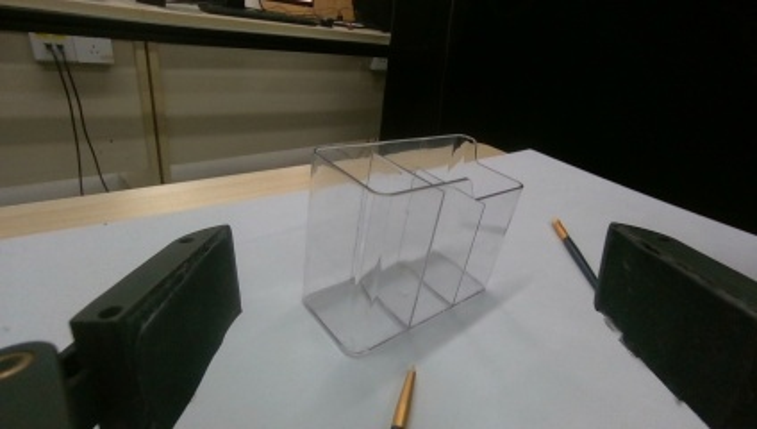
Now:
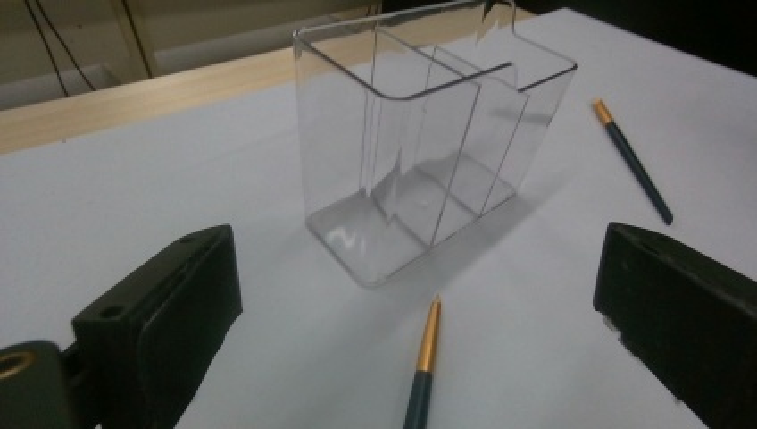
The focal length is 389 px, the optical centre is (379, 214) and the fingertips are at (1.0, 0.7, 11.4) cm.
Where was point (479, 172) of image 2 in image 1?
[449, 267]
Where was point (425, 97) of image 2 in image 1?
[404, 195]
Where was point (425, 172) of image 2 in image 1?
[404, 264]
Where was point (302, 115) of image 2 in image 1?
[311, 215]
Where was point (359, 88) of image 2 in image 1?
[358, 189]
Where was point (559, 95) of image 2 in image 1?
[511, 210]
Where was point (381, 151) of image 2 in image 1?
[369, 241]
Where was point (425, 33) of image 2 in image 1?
[410, 161]
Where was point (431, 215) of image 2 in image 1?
[410, 301]
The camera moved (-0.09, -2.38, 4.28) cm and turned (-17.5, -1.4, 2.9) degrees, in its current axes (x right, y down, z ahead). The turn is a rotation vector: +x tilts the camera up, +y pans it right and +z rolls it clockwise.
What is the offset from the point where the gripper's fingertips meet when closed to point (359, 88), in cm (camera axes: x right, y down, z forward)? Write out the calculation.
In image 1: (358, 189)
Lens distortion: small
With the camera's turn undone = (358, 189) rotated by (17.5, 1.4, -2.9) degrees = (362, 64)
Disparity in y = 64 - 88 = -24 px
Pixels from centre = 64 - 214 = -150 px
Depth = (focal length * move down - pixels from centre * move ahead) / disparity = (389 * (-2.38) - (-150) * 4.28) / (-24) = (-925.82 - (-642)) / (-24) = -283.82 / (-24) = 11.8 cm
Right of the camera = (x - centre x) * depth / focal length = (359 - 379) * 11.8 / 389 = -0.6 cm
Down from the camera = (y - centre y) * depth / focal length = (88 - 214) * 11.8 / 389 = -3.8 cm
Offset = (right, down, depth) - fingertips = (-0.6, -3.8, 11.8) - (1.0, 0.7, 11.4) = (-1.6, -4.5, 0.4) cm
Between the fingers? no
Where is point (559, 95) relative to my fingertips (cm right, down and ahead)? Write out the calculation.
In image 1: (511, 210)
Lens distortion: small
With the camera's turn undone = (511, 210) rotated by (17.5, 1.4, -2.9) degrees = (526, 79)
Disparity in x = 526 - 559 = -33 px
Pixels from centre = 526 - 379 = 147 px
Depth = (focal length * move right - pixels from centre * move ahead) / disparity = (389 * (-0.09) - 147 * 4.28) / (-33) = (-35.01 - 629.16) / (-33) = -664.17 / (-33) = 20.1 cm
Right of the camera = (x - centre x) * depth / focal length = (559 - 379) * 20.1 / 389 = 9.3 cm
Down from the camera = (y - centre y) * depth / focal length = (95 - 214) * 20.1 / 389 = -6.1 cm
Offset = (right, down, depth) - fingertips = (9.3, -6.1, 20.1) - (1.0, 0.7, 11.4) = (8.3, -6.8, 8.7) cm
Between the fingers? no
